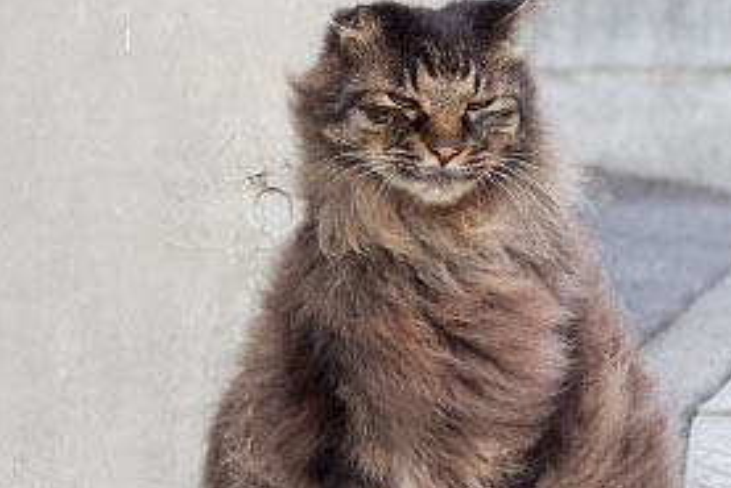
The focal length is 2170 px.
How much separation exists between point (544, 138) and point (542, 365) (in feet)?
1.41

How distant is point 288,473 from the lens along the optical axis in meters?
3.79

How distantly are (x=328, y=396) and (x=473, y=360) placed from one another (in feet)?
0.85

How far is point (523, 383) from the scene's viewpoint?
3.71 meters

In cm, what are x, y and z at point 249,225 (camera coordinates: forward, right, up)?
(434, -23, 4)

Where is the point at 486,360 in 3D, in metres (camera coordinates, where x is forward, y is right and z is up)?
(3.69, 0.21, -0.20)

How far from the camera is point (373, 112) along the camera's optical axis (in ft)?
12.2

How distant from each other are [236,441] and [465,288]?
0.51 metres

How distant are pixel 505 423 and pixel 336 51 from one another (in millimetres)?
707

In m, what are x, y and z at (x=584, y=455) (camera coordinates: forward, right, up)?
(3.83, 0.39, -0.37)

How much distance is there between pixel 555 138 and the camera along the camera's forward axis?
394 centimetres

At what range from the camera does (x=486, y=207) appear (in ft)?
12.3

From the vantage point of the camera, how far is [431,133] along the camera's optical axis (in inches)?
145

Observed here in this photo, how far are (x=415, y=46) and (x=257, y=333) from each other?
1.96 ft

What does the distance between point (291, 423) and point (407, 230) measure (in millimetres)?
389

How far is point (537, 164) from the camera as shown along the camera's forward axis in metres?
3.82

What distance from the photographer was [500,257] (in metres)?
3.75

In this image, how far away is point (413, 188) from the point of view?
3.67 m
